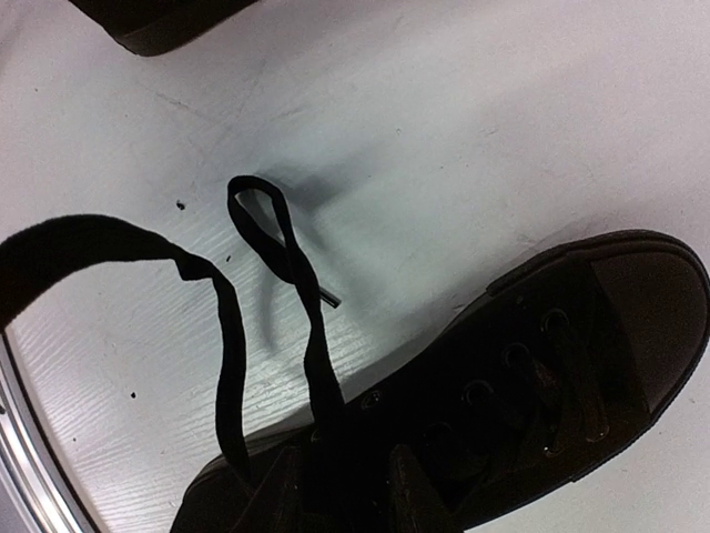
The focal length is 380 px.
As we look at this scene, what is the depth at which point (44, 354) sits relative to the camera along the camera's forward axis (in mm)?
195

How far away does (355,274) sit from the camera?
0.160 m

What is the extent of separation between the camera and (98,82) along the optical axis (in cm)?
18.9

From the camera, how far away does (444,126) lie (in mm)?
155

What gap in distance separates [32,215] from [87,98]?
0.287 feet

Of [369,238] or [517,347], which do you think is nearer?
[517,347]

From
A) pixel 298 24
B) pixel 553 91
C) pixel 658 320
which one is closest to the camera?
pixel 658 320

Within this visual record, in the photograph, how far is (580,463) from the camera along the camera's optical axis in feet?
0.363

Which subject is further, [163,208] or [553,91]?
[163,208]

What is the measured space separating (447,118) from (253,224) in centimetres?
9.8

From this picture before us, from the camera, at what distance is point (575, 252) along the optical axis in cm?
11.5

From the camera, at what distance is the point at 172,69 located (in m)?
0.179

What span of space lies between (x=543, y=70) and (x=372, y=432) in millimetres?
170

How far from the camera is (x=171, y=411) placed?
176mm

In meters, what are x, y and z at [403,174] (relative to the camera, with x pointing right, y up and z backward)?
(0.024, 0.039, -0.157)

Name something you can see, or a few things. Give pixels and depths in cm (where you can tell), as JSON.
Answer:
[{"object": "table", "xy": [466, 133], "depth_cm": 15.3}, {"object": "laces", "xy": [314, 322]}, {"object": "shoe", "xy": [499, 389], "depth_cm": 10.5}]

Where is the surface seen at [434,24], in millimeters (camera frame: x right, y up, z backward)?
(42, 116, -155)

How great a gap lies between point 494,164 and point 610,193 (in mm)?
57
